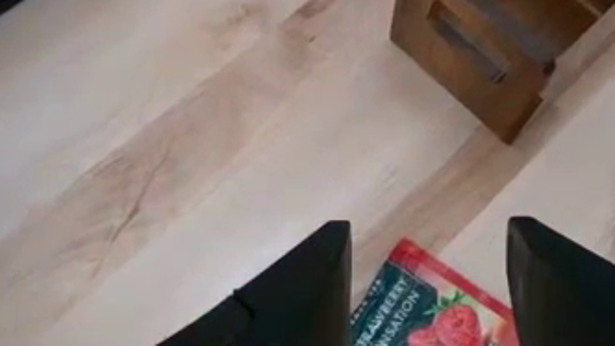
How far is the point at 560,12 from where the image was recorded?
0.28 meters

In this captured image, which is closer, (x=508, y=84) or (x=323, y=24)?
(x=508, y=84)

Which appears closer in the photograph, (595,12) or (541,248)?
(541,248)

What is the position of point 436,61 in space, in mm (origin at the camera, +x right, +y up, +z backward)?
(58, 50, -266)

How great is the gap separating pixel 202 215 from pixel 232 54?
0.08 m

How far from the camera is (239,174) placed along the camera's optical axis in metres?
0.27

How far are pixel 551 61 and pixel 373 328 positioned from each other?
124mm

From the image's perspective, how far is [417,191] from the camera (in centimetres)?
26.1

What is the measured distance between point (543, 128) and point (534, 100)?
1.90 inches

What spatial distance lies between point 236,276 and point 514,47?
143mm

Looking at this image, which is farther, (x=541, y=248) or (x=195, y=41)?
(x=195, y=41)

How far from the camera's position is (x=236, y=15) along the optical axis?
0.29 meters

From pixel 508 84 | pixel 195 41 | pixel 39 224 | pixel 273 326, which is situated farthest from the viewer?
pixel 195 41

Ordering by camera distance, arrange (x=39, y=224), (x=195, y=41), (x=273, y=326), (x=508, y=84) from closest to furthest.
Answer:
(x=273, y=326)
(x=508, y=84)
(x=39, y=224)
(x=195, y=41)

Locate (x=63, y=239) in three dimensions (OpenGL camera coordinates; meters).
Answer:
(-0.099, -0.027, -0.261)

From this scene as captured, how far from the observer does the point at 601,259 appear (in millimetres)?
83

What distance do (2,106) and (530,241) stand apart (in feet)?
0.85

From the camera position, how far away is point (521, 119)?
0.798 feet

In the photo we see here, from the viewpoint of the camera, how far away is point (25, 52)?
0.29m

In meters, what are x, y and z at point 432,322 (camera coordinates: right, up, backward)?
(0.051, -0.060, -0.241)

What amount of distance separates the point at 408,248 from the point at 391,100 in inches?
2.74

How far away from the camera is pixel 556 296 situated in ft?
0.26

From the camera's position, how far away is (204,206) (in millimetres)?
263
